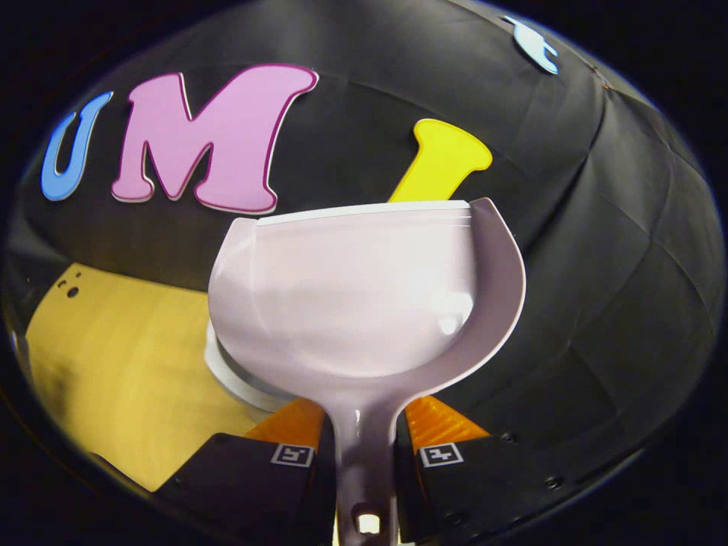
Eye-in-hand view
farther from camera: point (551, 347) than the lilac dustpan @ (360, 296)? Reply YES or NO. YES
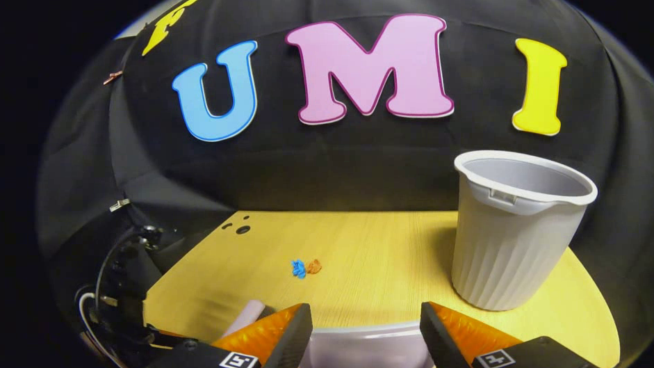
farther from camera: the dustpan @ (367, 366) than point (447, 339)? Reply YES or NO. YES
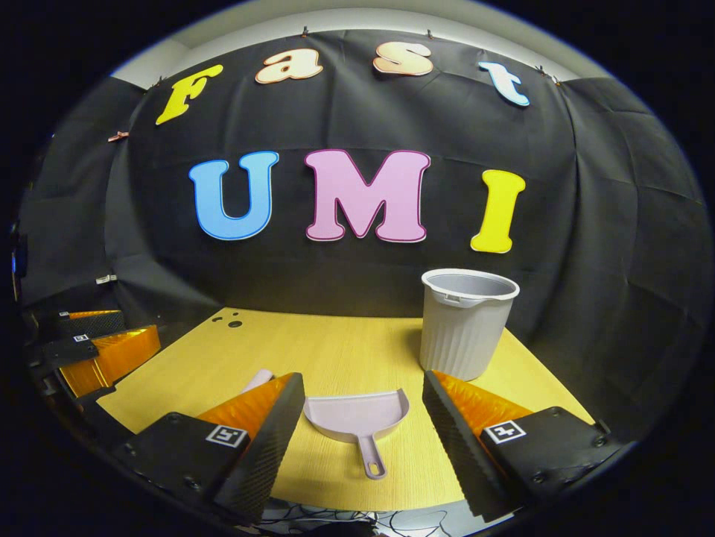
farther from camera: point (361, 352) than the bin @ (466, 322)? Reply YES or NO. YES
